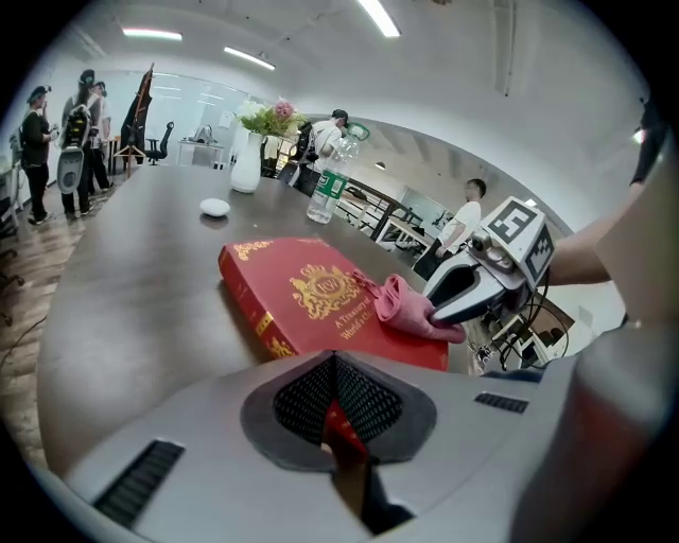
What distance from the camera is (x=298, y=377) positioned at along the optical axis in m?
0.067

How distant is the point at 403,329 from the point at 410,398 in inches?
5.25

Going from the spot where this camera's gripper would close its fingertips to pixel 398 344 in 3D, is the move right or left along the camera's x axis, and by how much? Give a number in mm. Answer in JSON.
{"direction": "right", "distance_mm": 61}

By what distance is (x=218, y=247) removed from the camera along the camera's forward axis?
0.225 meters

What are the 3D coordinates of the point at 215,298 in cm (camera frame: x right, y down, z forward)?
(-13.7, 3.2, 15.9)

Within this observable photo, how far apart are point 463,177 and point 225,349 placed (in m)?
6.230

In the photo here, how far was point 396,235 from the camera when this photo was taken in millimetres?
3196

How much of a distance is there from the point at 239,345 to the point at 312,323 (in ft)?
0.251

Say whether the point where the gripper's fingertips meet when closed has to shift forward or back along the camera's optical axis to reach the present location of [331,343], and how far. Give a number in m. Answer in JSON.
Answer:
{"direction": "forward", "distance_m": 0.020}

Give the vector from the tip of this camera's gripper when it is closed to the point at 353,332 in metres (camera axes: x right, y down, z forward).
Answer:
(0.011, 0.007, 0.040)

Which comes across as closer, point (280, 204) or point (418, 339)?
point (418, 339)

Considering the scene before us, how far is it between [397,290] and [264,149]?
3.530m

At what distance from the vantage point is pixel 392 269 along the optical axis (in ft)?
1.509

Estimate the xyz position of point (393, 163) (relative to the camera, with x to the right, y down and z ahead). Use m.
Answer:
(1.903, -3.490, 4.451)

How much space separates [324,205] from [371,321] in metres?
0.434

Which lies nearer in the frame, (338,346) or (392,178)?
(338,346)

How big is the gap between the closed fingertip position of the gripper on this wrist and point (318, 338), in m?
0.028

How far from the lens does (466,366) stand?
238 millimetres

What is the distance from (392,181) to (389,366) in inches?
227.39

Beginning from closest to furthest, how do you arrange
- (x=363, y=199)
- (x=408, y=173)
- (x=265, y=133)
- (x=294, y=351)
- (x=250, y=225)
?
(x=294, y=351) → (x=250, y=225) → (x=265, y=133) → (x=363, y=199) → (x=408, y=173)

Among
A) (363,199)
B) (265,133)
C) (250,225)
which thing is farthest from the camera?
(363,199)

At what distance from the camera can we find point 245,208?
1.273 ft

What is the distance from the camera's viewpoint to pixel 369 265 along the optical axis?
41.6 cm

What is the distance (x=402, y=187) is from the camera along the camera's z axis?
4.615 m

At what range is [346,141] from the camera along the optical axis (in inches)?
16.27

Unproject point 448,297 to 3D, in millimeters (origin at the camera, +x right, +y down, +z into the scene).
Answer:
(172, 40, 211)
